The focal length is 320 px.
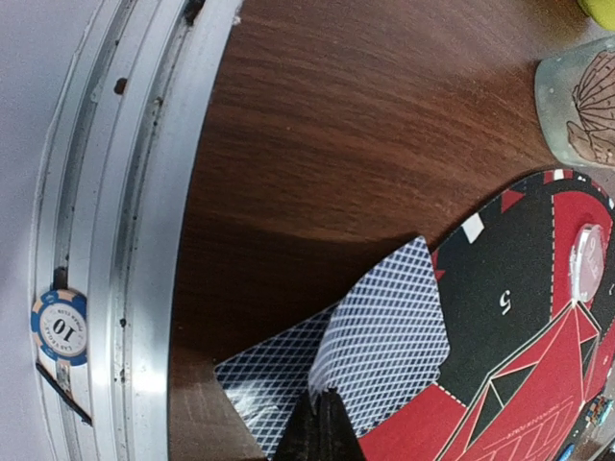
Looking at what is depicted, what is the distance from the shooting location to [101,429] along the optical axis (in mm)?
106

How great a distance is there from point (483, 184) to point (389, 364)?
0.309ft

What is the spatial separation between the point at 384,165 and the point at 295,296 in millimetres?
59

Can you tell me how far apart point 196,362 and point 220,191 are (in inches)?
2.37

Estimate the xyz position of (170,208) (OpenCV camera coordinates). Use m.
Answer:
(-0.048, -0.010, 0.099)

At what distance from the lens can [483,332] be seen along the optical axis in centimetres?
15.2

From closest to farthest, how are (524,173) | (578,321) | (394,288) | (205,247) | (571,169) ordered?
(205,247), (394,288), (524,173), (571,169), (578,321)

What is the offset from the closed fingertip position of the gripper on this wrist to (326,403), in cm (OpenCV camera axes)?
(0.2, -0.7, -1.2)

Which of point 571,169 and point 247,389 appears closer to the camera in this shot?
point 247,389

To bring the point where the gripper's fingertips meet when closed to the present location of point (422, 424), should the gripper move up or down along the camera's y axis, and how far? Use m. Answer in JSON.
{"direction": "down", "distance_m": 0.045}

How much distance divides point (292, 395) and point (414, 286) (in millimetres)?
64

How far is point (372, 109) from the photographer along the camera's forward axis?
115 mm

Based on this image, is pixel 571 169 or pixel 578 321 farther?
pixel 578 321

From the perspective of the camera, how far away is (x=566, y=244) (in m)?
0.18

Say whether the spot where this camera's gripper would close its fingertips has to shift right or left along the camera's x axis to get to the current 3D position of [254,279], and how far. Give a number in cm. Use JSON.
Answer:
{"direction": "left", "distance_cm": 2.2}

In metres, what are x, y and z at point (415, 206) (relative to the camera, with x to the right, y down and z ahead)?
(0.040, -0.013, 0.127)

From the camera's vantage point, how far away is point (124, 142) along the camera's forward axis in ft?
0.34

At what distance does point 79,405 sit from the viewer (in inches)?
5.03

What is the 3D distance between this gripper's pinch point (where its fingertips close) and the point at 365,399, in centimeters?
3.0

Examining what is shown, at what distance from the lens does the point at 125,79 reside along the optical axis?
11.9cm

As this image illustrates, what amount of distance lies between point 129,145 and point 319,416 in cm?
11.1

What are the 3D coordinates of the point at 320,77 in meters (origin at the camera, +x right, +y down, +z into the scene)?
(0.001, -0.058, 0.106)

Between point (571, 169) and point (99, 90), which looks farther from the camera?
point (571, 169)

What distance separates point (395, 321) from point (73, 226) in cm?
15.0

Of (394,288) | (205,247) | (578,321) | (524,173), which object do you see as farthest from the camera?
(578,321)

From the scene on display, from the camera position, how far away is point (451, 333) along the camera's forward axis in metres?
0.14

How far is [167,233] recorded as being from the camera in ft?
0.33
